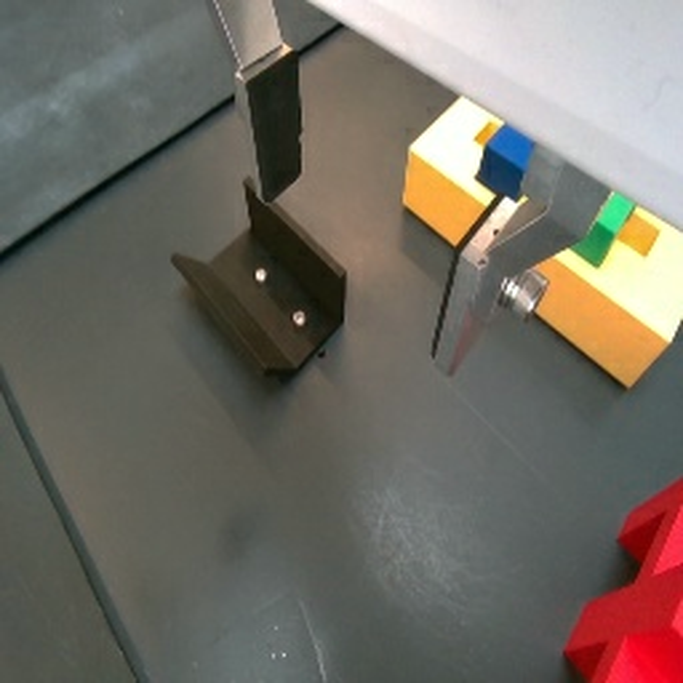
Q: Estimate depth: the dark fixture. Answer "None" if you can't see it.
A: 367 millimetres.
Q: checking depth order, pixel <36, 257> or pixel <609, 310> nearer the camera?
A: Pixel <609, 310>.
